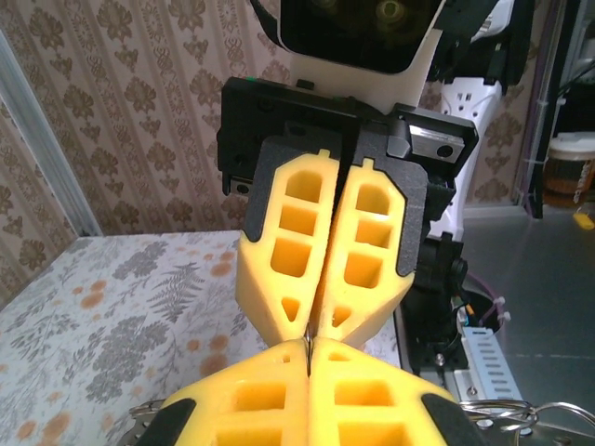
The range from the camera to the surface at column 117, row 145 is 79 cm.
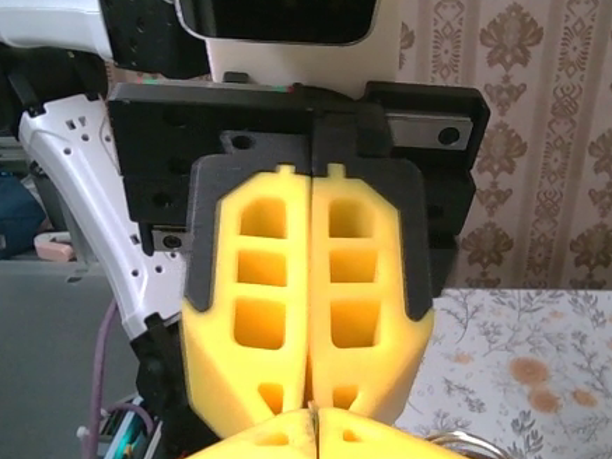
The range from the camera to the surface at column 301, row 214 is 12 cm.
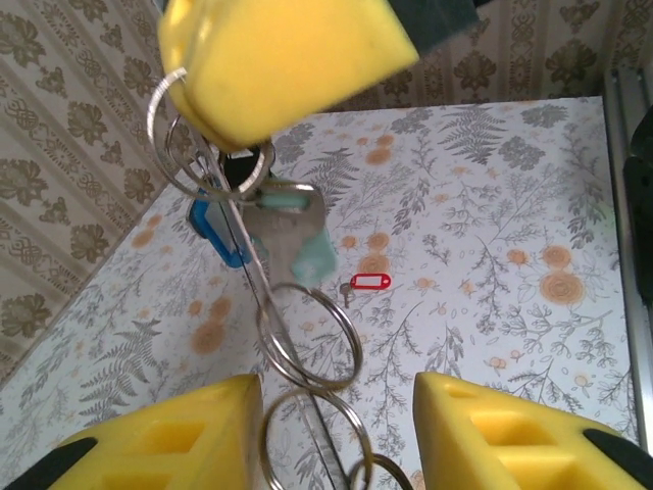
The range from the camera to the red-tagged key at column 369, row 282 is 47 cm.
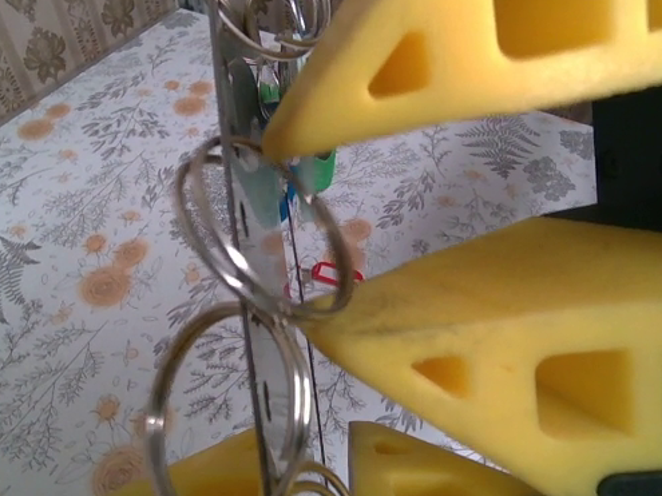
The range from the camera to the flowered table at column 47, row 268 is 47 cm.
